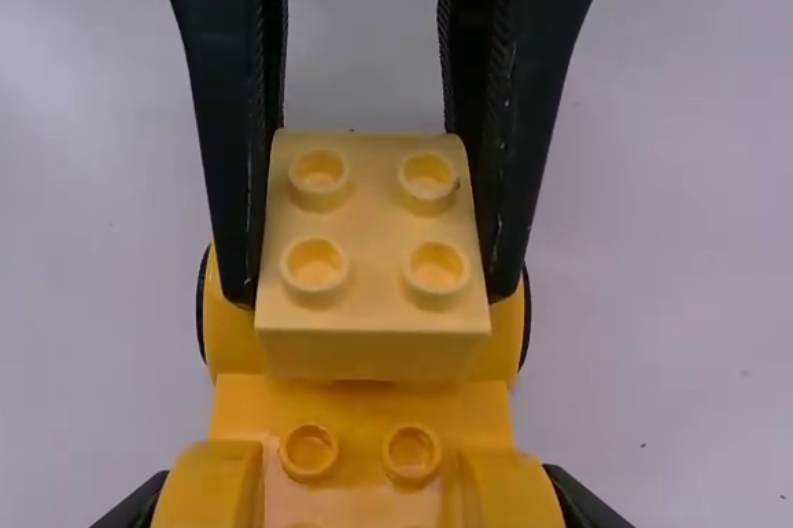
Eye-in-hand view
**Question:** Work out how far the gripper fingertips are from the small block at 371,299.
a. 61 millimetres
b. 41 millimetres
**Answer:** b

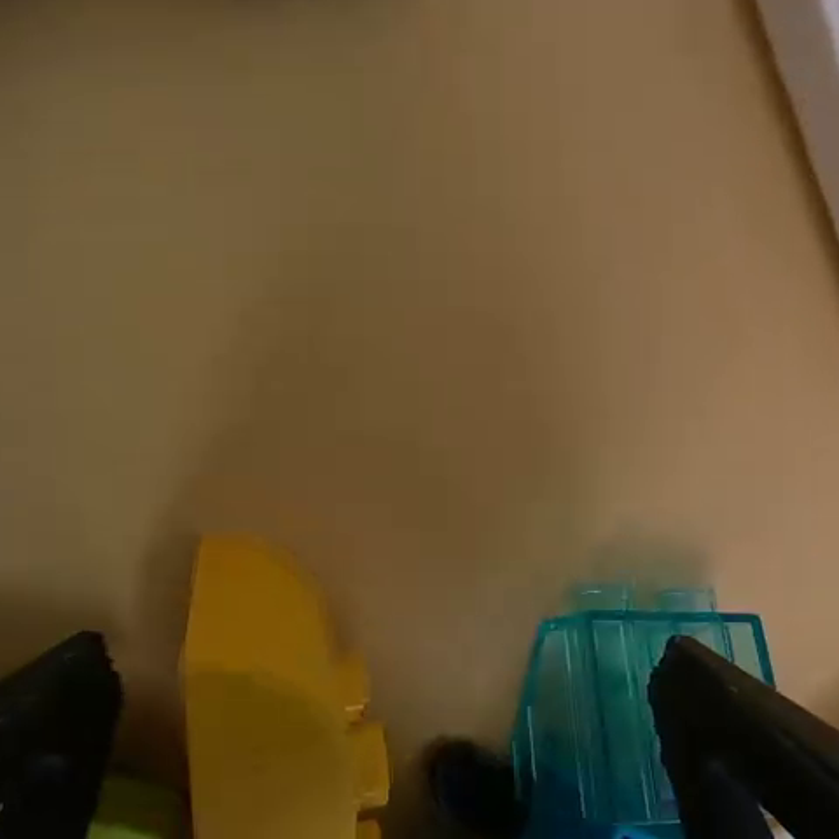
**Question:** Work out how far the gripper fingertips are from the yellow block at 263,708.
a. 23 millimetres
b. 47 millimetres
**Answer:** a

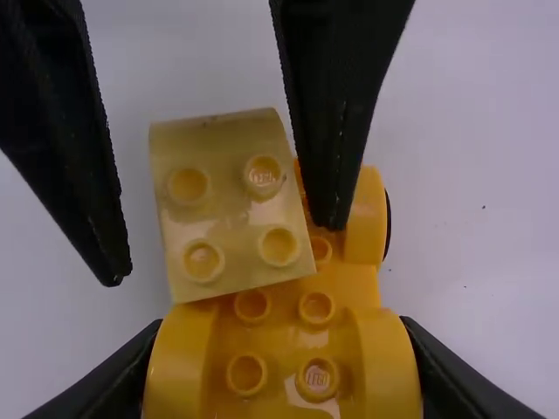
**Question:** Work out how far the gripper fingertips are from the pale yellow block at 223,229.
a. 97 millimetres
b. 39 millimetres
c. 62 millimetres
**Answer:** b

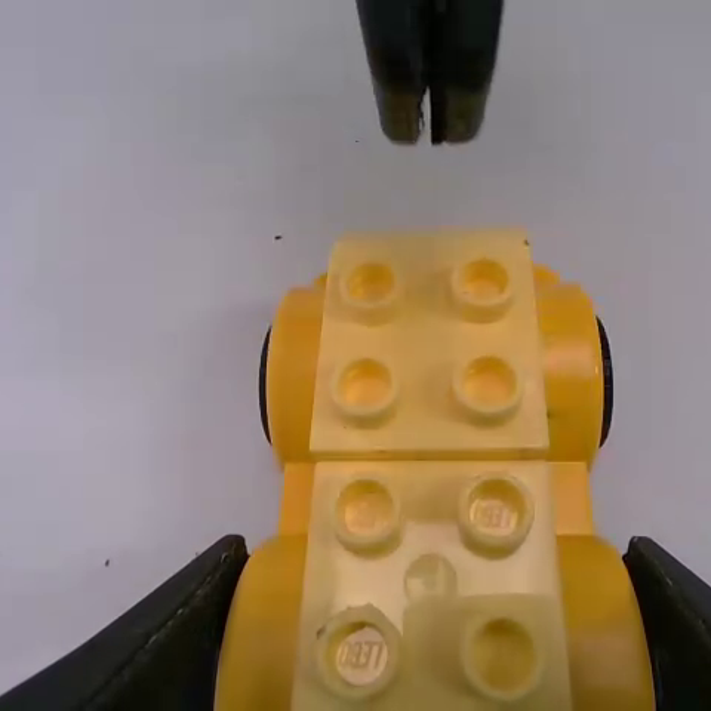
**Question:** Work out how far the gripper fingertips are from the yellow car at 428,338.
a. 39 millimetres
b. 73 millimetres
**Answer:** a

